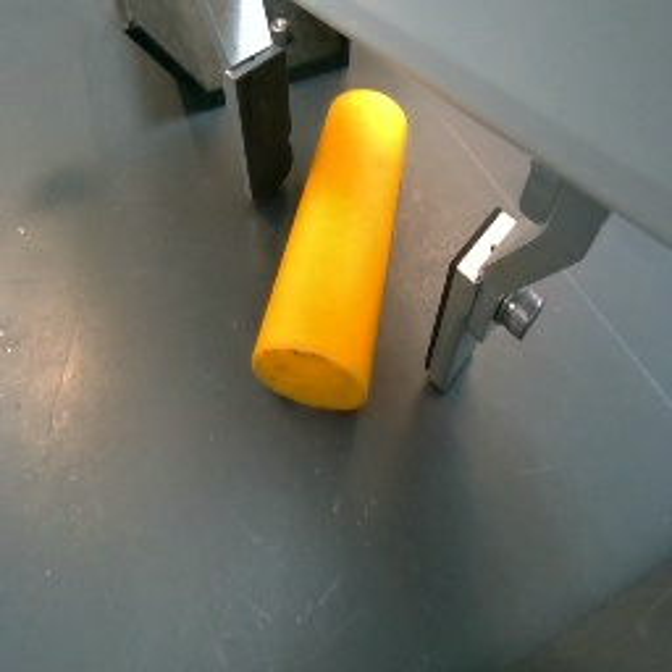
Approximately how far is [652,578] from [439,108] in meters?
0.165

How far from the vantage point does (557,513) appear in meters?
0.112

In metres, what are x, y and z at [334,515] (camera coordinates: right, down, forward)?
(0.002, 0.037, 0.113)

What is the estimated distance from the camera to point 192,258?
6.19 inches

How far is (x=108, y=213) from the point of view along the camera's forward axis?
0.555 feet

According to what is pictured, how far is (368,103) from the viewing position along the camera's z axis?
0.527ft

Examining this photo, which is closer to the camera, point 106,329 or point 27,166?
point 106,329

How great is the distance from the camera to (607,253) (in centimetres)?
15.6

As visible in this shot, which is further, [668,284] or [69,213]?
[69,213]

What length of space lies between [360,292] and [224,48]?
77mm

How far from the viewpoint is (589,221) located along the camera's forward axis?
73 millimetres

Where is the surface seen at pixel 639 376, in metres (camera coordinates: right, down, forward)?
(0.101, 0.010, 0.131)

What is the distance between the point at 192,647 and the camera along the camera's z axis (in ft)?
0.323

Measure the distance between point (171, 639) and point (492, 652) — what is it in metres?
0.078

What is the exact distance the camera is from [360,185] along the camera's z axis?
139 millimetres

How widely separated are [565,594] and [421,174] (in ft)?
0.422

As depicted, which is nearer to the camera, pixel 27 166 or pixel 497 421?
pixel 497 421

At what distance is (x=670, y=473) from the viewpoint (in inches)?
4.60

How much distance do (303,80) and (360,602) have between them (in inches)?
7.46

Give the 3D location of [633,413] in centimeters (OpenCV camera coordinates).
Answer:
(9.5, 1.8, 12.6)

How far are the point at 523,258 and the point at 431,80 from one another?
0.037 m

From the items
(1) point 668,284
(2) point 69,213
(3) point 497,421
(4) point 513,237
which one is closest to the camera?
(4) point 513,237

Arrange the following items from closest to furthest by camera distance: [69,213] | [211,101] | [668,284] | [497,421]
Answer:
[497,421] → [668,284] → [69,213] → [211,101]
